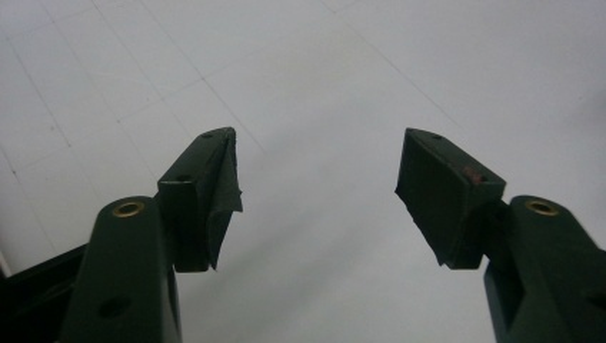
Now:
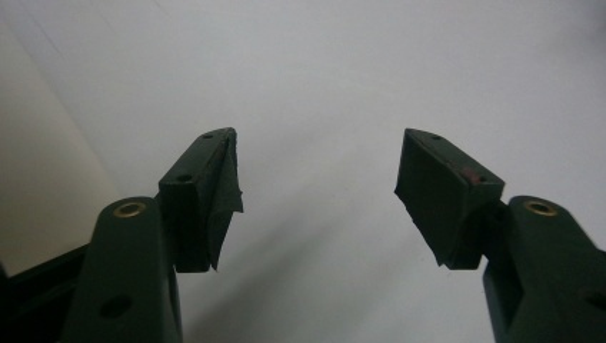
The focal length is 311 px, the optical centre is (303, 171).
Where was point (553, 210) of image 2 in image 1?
on the gripper
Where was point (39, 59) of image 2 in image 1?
hidden
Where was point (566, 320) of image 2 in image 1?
on the gripper
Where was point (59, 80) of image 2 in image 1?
hidden
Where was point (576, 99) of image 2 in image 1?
out of view
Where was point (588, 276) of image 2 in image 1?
on the gripper
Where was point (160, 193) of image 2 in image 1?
on the gripper
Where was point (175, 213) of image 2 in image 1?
on the gripper
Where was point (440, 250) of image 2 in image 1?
on the gripper
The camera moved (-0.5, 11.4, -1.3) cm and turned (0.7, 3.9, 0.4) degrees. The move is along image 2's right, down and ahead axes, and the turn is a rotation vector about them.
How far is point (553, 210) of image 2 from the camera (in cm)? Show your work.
Same point in image 1: it moves with the camera, so can't triangulate
Depth ≈ 7.1 cm
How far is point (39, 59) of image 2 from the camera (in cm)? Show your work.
Same point in image 1: hidden, so can't triangulate
Depth ≈ 15.6 cm
